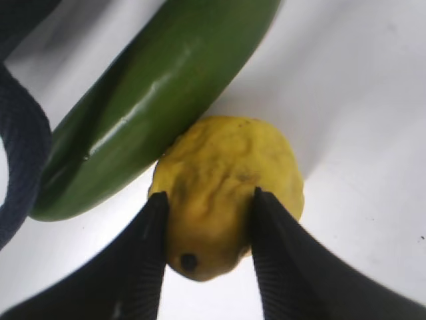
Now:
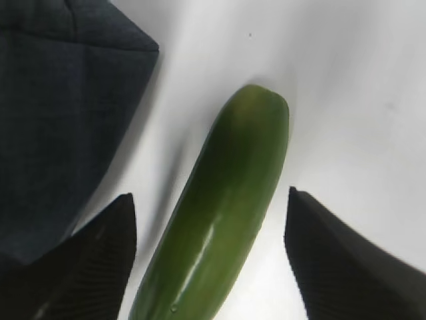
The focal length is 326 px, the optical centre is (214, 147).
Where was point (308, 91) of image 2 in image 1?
out of view
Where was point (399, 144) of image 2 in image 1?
[387, 72]
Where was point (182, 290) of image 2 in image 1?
[99, 143]
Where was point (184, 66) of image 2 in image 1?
out of view
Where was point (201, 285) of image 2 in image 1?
[125, 144]
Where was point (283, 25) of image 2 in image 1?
out of view
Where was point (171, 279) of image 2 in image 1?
[91, 128]
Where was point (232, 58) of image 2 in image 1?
out of view
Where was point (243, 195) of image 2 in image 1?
[205, 57]
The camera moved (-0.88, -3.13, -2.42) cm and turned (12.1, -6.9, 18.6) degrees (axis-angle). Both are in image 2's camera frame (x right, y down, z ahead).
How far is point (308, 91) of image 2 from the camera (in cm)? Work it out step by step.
Match in image 1: out of view, so can't triangulate
Depth by eye ≈ 19.7 cm
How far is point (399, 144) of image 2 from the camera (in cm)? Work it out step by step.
Match in image 1: (387, 72)
Lens distortion: small
Corrected for the turn = (387, 72) rotated by (-12.1, 6.9, -18.6) degrees = (407, 80)
Parallax in y = 80 - 144 = -64 px
Pixels from centre = 80 - 147 = -67 px
Depth = (focal length × move down - pixels from centre × move ahead) / parallax = (326 × (-3.13) - (-67) × (-2.42)) / (-64) = (-1020.38 - 162.14) / (-64) = -1182.52 / (-64) = 18.5 cm
